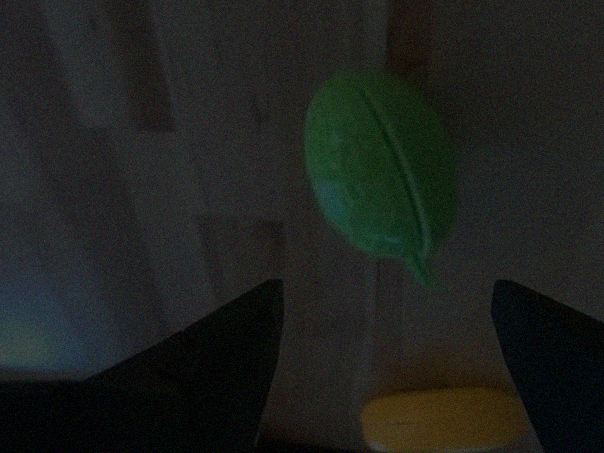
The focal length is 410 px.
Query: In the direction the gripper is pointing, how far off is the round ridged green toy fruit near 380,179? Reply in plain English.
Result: Along the gripper's pointing direction, the round ridged green toy fruit near 380,179 lies ahead of the fingertips by 2.3 cm.
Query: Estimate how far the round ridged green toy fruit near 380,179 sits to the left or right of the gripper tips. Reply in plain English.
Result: Taken left-right from the claw, the round ridged green toy fruit near 380,179 is located 0.4 cm to the left.
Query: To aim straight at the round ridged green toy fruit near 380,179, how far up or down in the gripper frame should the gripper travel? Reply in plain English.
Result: The end-effector-frame vertical offset from the gripper line to the round ridged green toy fruit near 380,179 comes out to 2.8 cm up.
